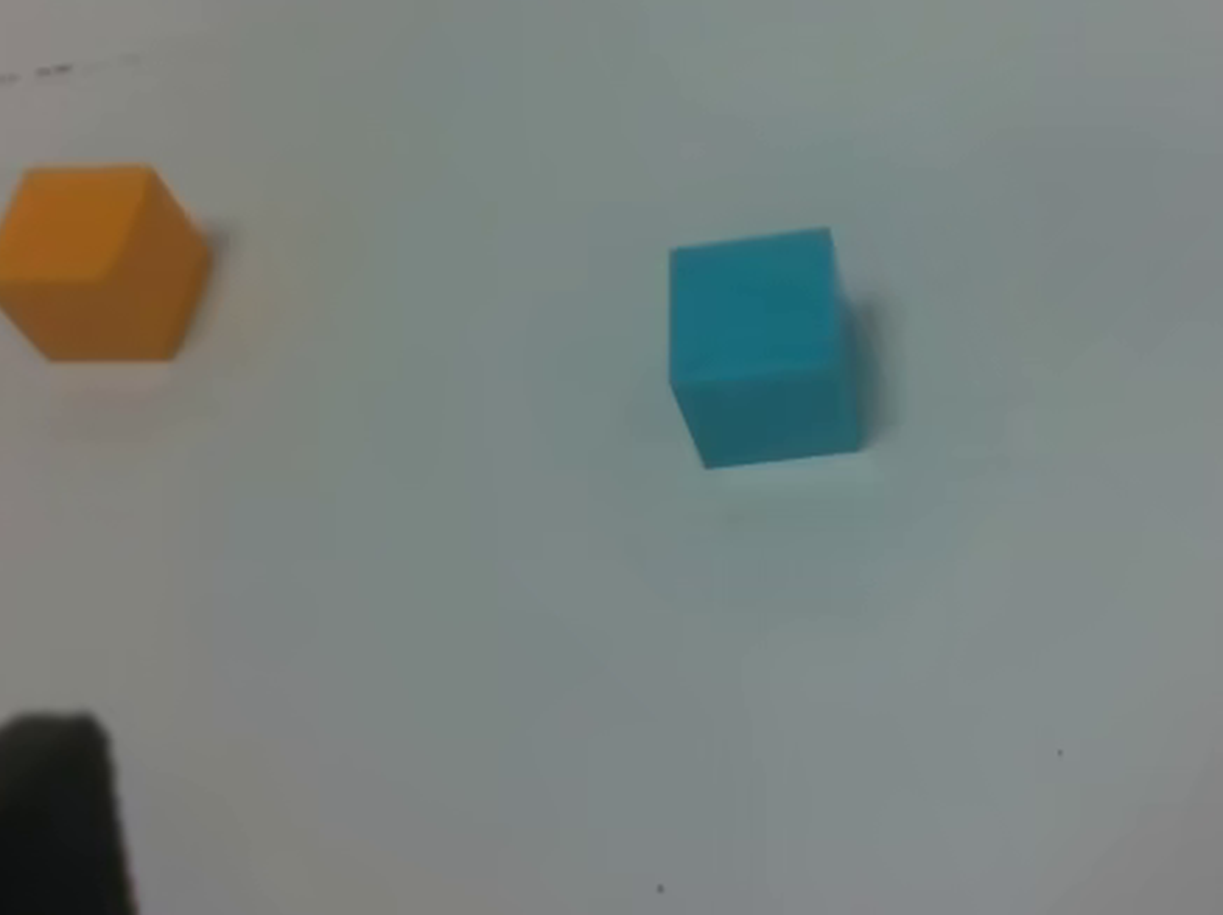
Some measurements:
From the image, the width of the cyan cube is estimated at 4.3 centimetres.
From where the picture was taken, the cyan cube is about 38.6 centimetres away.
